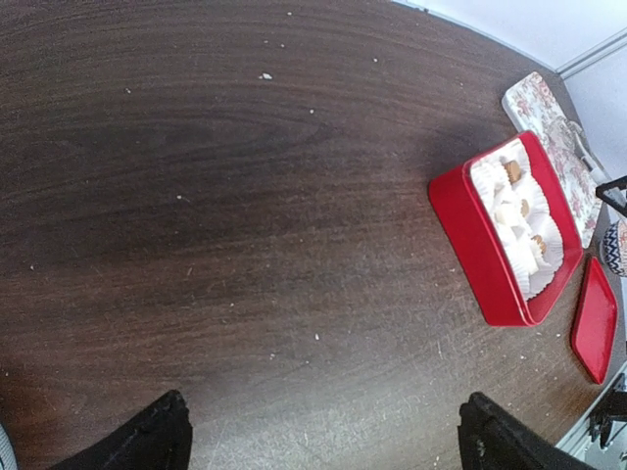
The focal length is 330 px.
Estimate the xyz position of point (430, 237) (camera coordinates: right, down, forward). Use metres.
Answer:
(0.108, -0.008, 0.317)

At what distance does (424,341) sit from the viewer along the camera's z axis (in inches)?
11.54

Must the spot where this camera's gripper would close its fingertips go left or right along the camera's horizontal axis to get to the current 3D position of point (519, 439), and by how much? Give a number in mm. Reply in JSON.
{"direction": "right", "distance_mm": 47}

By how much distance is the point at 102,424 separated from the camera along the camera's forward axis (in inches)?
7.08

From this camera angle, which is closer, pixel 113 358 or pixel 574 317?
pixel 113 358

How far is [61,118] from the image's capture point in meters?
0.202

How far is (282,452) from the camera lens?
0.226 metres

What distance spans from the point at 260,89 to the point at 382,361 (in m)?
0.266

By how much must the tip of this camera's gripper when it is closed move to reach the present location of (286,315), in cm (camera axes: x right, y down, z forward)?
(-2.8, 0.1, 15.6)

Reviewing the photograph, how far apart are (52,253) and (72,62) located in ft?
0.579

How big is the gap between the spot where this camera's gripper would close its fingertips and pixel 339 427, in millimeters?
184

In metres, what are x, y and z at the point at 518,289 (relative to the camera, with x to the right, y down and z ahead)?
(0.188, 0.042, 0.275)

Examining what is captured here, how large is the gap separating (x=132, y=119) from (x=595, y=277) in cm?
71.9

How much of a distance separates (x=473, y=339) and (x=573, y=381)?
28.3 centimetres

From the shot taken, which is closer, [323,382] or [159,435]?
[159,435]

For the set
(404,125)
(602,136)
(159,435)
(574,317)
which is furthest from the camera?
(602,136)

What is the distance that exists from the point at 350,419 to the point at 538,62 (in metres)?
0.799

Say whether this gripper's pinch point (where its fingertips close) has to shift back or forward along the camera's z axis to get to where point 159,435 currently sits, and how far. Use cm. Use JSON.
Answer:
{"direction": "back", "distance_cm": 2.0}

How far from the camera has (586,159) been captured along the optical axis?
1.658ft

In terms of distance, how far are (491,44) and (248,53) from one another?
45.3 cm

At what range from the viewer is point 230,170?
9.94 inches

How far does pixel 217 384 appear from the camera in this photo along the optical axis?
22.0 cm

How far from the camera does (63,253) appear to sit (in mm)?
192

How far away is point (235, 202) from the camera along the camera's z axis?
249 mm

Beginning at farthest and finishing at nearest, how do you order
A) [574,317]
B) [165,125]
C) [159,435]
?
1. [574,317]
2. [165,125]
3. [159,435]

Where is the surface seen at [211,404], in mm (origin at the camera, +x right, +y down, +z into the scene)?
(-81, 117, 215)
